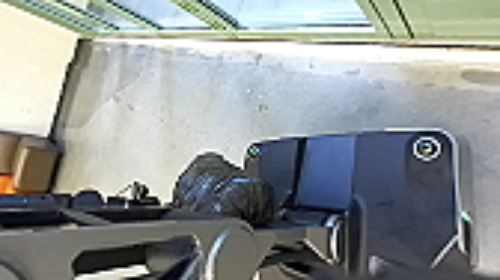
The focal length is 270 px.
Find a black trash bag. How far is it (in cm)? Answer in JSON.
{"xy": [215, 189], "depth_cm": 66.0}
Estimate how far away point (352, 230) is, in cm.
68.2
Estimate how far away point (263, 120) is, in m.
1.270
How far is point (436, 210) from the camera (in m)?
0.575
